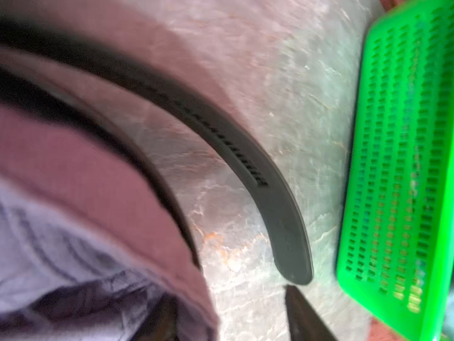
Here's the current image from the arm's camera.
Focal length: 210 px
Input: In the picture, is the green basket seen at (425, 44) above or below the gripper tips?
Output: above
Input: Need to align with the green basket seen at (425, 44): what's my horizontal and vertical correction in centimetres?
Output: 16.1 centimetres to the right, then 10.7 centimetres up
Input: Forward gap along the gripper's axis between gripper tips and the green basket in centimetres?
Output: ~14.2 centimetres
